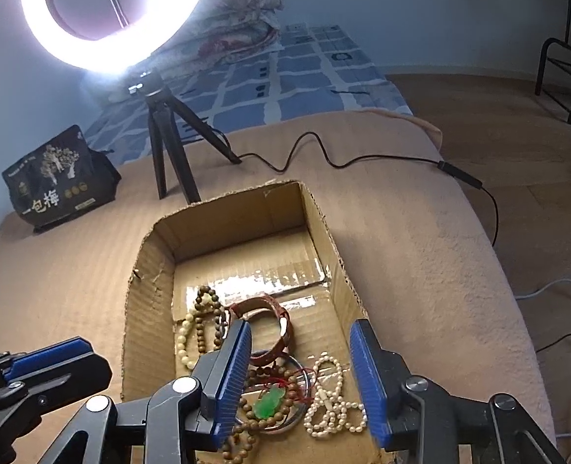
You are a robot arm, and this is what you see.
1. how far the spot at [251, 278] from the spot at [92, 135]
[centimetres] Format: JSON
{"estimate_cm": 92.2}
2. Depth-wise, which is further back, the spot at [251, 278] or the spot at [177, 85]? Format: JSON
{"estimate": "spot at [177, 85]"}
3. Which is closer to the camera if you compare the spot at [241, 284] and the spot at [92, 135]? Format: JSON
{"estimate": "spot at [241, 284]"}
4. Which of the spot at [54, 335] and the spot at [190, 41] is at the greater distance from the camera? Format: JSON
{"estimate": "spot at [190, 41]"}
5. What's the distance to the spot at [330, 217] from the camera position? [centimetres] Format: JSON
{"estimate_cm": 33.3}
